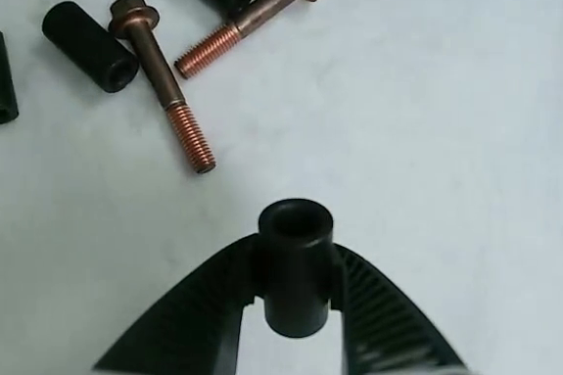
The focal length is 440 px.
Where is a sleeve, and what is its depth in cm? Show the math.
Location: (91, 46)
Endpoints: (74, 62), (105, 29)
Apparent span = √((105 - 74)² + (62 - 29)²) = 45 px
Real span ≈ 1.7 cm
Depth = focal length × real span / apparent span = 440 × 1.7 / 45 = 16.6 cm
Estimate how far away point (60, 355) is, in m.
0.16
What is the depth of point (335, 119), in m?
0.19
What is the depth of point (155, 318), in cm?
9.6
